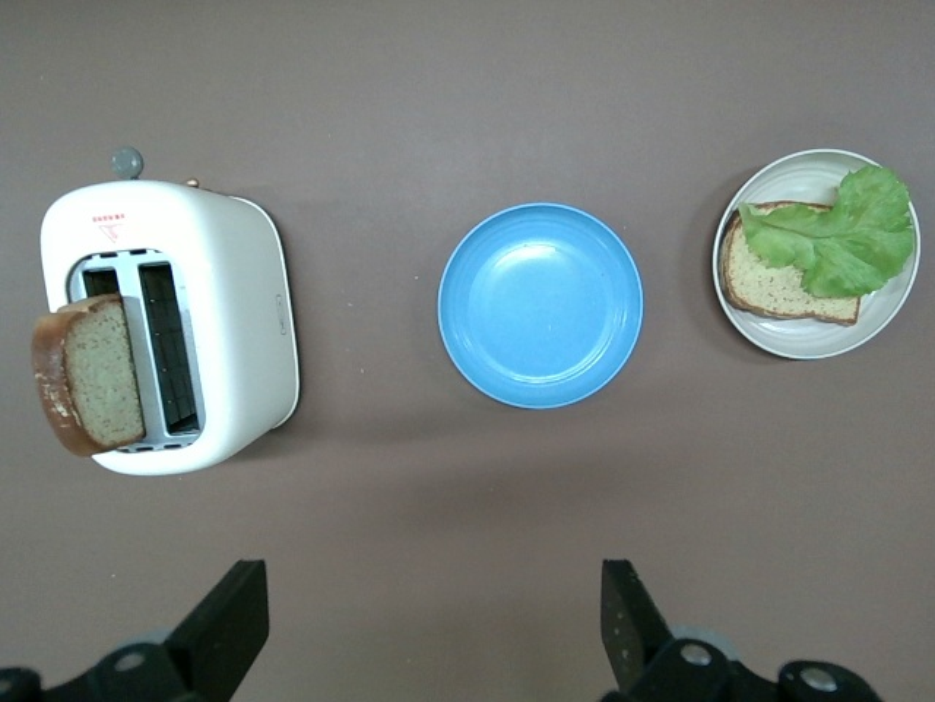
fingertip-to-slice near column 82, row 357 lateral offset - Left by 247 mm.
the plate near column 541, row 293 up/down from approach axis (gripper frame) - Up by 90 mm.
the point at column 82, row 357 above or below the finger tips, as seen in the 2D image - Above.
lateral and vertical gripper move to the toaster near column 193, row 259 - Left by 193 mm, up by 111 mm.
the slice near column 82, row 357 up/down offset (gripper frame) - Up by 44 mm.
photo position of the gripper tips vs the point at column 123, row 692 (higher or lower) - Higher.
